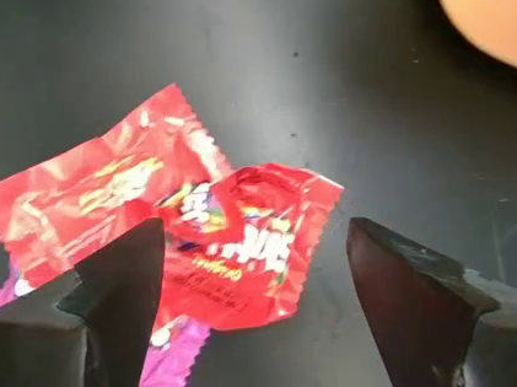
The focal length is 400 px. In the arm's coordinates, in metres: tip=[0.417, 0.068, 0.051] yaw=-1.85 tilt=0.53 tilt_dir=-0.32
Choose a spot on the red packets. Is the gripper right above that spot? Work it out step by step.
Red packets: pixel (188, 234)
Spot straight below the gripper: (245, 236)
Gap right in the picture ≈ -0.020 m
Gap up in the picture ≈ 0.001 m
Picture right, in the arm's axes = (cos(yaw), sin(yaw)) = (cos(-1.85), sin(-1.85)) = (-0.276, -0.961)
Picture up, in the arm's axes = (-sin(yaw), cos(yaw)) = (0.961, -0.276)
Move = gap right · picture right + gap up · picture up = -0.020 · (-0.276, -0.961) + 0.001 · (0.961, -0.276) = (0.006, 0.019) m
Target = tip + move = (0.417, 0.068) + (0.006, 0.019) = (0.423, 0.087) m
Length of the move = √(0.006² + 0.019²) = 0.01992 m
Lined up (within 0.02 m)? 0.01992 < 0.02, so yes
